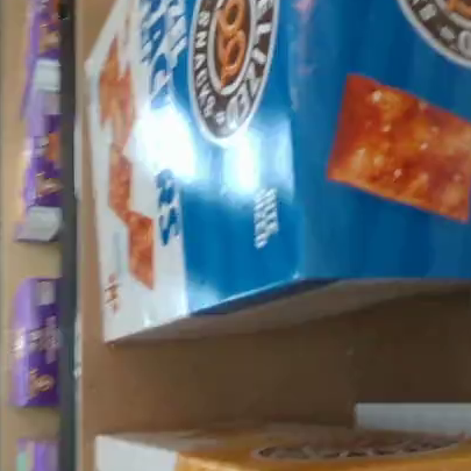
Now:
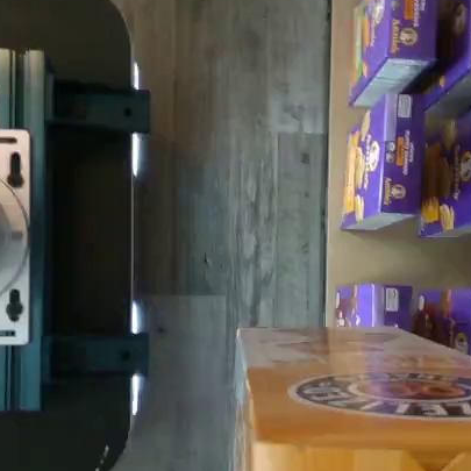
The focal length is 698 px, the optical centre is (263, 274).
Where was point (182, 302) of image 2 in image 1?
out of view
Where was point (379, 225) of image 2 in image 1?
[49, 229]
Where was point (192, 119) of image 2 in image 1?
out of view
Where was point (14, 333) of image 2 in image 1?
out of view
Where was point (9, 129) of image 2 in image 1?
out of view
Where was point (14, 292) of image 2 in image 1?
out of view
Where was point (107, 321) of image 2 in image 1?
out of view
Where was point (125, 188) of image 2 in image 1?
out of view
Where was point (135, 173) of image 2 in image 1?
out of view
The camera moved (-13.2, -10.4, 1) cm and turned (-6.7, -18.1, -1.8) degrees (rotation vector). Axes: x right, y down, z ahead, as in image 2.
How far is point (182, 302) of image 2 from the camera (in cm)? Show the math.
Same point in image 1: out of view, so can't triangulate
Estimated depth ≈ 104.1 cm
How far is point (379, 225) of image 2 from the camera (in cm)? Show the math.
Same point in image 1: (49, 229)
Lens distortion: small
Corrected for the turn = (49, 229) rotated by (6.7, 18.1, 1.8) degrees = (277, 146)
Parallax in x = 277 - 379 = -102 px
Pixels from centre = 277 - 263 = 14 px
Depth = (focal length × move right - pixels from centre × move ahead) / parallax = (698 × (-13.2) - 14 × 1) / (-102) = (-9213.6 - 14) / (-102) = -9227.6 / (-102) = 90.5 cm
